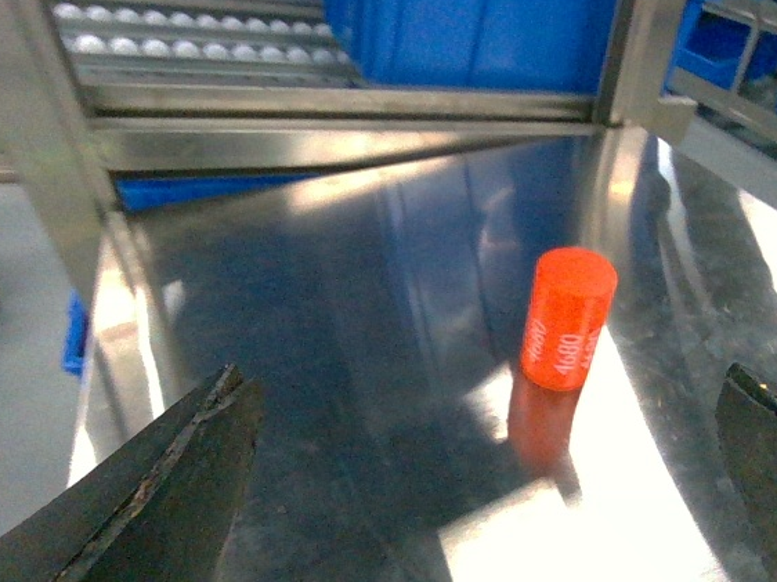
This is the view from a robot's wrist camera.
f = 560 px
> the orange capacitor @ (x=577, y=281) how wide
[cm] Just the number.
4.3
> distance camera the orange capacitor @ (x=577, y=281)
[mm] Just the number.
321
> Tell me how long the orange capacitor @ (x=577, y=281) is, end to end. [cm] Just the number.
9.3
